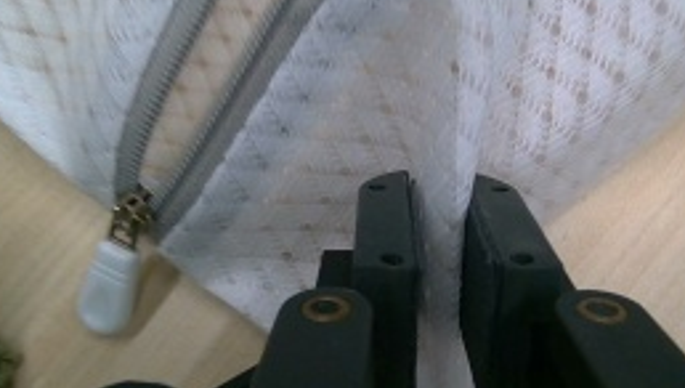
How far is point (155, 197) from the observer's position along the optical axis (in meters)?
0.118

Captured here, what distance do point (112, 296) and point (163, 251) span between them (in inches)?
0.48

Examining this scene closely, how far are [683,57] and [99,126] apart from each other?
115mm

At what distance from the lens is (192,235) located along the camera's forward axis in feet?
0.371

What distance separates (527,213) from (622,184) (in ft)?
0.139

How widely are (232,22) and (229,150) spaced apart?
0.95 inches

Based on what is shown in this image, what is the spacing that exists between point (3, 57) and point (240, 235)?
6.5 cm

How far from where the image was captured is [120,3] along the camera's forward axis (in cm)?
12.1

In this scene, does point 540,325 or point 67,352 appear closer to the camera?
point 540,325

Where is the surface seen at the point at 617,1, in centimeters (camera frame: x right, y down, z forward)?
(5.1, -3.6, 10.4)

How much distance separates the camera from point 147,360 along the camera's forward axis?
4.44 inches

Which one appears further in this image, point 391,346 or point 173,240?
point 173,240

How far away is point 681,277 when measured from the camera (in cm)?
11.2

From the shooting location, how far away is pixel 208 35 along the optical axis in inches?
4.53

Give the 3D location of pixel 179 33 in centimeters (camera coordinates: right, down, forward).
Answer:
(-3.1, -3.0, 11.4)

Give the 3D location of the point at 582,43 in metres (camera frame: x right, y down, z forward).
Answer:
(0.044, -0.027, 0.103)

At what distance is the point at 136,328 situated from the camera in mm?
114

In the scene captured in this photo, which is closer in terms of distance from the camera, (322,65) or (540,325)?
(540,325)

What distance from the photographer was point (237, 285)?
107mm

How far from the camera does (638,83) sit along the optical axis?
0.339 ft

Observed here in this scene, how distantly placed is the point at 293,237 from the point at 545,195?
4.8cm
